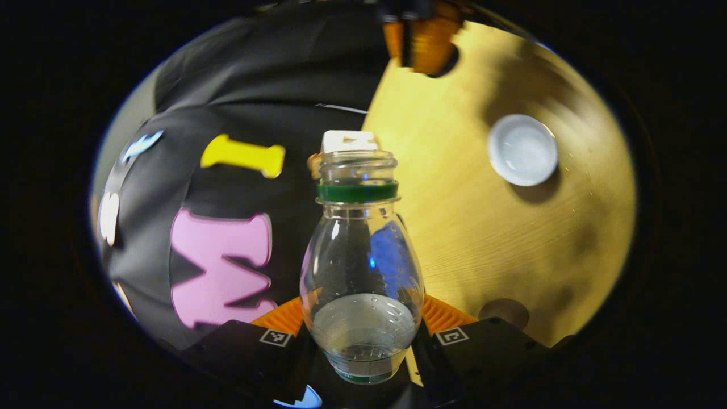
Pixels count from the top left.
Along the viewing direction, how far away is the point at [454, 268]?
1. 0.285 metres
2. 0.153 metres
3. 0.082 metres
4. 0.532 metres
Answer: 1
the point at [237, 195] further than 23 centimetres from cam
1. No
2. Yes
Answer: 2
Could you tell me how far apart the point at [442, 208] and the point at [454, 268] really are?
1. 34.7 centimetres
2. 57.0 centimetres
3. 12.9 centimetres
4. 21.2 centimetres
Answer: 3
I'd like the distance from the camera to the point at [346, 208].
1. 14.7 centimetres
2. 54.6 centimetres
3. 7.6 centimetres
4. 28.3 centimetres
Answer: 3
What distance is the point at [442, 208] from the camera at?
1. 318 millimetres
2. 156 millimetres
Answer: 1
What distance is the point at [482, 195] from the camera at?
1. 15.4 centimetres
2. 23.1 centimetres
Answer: 2
